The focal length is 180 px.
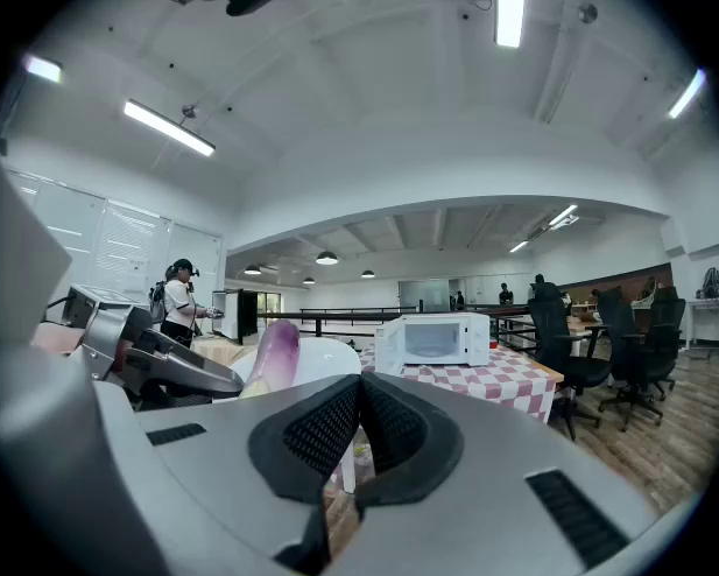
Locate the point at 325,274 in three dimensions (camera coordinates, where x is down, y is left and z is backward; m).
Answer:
(-0.435, 1.100, -5.654)

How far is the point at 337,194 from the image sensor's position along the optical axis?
2.115 meters

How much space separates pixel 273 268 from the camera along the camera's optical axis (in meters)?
5.271

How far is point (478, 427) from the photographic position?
0.046 meters

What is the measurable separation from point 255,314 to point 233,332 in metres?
0.453

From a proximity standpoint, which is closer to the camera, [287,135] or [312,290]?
[287,135]

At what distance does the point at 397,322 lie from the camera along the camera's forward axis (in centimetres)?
78.3

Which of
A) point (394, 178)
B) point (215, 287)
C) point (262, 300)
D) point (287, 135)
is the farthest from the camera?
point (262, 300)

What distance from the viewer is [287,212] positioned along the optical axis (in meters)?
2.403

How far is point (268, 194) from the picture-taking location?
2618mm

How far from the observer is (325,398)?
75 millimetres

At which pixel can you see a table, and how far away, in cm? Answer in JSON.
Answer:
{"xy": [509, 386], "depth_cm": 48.2}

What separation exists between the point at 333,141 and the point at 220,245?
263.1cm

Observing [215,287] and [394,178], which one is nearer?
[394,178]

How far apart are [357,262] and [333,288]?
3.663 ft

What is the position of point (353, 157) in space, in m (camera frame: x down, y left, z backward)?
(-1.768, 0.086, -2.073)

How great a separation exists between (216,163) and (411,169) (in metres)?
3.304

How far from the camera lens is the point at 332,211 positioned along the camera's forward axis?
6.928 feet
